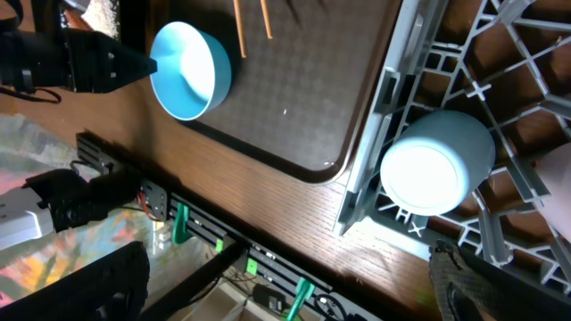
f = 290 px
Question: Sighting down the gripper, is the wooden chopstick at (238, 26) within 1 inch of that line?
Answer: nope

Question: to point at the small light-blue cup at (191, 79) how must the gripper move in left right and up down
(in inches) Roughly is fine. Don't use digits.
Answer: left by five inches / up by zero inches

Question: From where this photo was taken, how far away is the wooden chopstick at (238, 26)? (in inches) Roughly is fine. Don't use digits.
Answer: eleven inches

